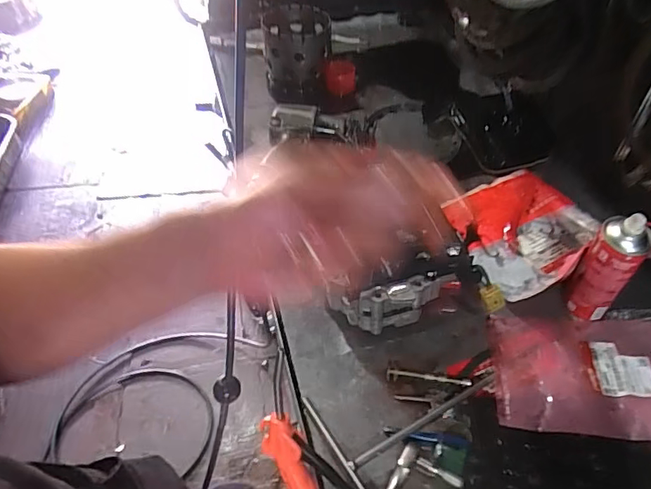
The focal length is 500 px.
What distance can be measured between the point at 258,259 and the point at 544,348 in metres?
0.498

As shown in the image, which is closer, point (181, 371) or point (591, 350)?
point (591, 350)

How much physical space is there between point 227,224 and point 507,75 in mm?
636

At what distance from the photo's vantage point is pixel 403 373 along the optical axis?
630 millimetres

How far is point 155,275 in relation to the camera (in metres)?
0.313

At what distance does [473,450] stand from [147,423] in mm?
1160

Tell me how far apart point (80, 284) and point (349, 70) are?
889 mm

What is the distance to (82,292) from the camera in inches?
13.16

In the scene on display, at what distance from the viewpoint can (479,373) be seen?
0.620 meters

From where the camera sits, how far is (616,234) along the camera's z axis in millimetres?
578

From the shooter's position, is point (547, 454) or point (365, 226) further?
point (547, 454)

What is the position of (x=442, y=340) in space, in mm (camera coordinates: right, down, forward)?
(160, 131, 665)

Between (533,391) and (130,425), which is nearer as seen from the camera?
(533,391)

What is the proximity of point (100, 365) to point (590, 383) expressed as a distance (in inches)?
56.96

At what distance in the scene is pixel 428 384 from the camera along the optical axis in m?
0.616

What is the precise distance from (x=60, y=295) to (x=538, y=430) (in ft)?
1.630

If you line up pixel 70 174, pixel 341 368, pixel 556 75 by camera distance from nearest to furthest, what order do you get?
1. pixel 341 368
2. pixel 556 75
3. pixel 70 174

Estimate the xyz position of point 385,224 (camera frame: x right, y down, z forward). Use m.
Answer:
(0.032, -0.010, 0.256)

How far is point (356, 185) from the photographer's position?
275 mm

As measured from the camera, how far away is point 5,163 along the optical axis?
7.965 ft

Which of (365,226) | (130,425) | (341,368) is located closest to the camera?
(365,226)

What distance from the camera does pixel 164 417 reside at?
1471 millimetres

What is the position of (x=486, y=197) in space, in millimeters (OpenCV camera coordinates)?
(288, -84, 859)
